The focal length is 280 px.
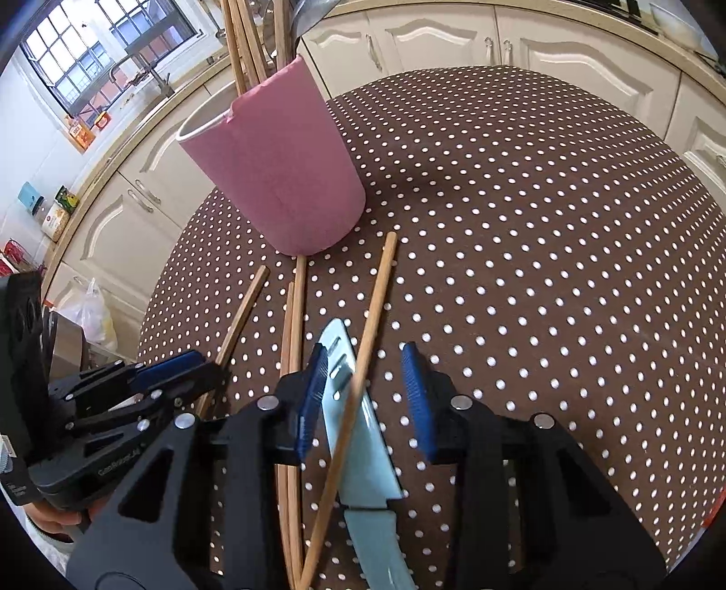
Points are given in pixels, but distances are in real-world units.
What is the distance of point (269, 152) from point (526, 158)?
0.574ft

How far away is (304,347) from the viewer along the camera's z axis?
0.155 m

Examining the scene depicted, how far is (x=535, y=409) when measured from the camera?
0.103 meters

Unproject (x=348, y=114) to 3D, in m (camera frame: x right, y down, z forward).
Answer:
(-0.017, -0.179, 0.265)

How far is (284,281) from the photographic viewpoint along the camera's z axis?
7.18 inches

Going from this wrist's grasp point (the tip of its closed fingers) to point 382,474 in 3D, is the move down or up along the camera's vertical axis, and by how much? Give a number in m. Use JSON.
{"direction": "down", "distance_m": 0.054}

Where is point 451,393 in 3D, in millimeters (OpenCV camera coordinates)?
(28, 37, 84)

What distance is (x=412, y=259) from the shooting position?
0.160 metres

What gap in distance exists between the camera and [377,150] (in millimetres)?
217

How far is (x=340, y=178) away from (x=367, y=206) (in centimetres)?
4.0

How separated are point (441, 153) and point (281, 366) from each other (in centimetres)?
18.6

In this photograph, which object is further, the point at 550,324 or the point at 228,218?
the point at 228,218

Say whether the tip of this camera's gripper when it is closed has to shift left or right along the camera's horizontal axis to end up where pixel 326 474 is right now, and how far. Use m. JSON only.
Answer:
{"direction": "left", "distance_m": 0.020}

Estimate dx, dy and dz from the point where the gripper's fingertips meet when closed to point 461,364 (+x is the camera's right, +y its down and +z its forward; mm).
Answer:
(46, 4, -4)

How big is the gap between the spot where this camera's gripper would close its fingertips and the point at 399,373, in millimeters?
19

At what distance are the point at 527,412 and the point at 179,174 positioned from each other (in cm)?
111.3

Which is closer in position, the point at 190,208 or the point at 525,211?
the point at 525,211

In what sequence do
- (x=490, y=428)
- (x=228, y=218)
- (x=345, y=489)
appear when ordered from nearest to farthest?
(x=490, y=428) → (x=345, y=489) → (x=228, y=218)

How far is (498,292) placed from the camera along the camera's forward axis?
0.444ft

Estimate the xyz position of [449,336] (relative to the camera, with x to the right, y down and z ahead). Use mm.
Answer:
(42, 28, 134)

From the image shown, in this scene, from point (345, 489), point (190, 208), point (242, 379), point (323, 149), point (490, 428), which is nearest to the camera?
point (490, 428)

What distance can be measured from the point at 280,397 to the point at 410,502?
0.274 feet

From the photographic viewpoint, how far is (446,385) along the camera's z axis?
0.289 feet

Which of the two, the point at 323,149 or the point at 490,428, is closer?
the point at 490,428

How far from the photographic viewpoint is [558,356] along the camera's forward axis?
4.32 inches

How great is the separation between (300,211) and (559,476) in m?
0.159

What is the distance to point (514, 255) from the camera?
141 mm
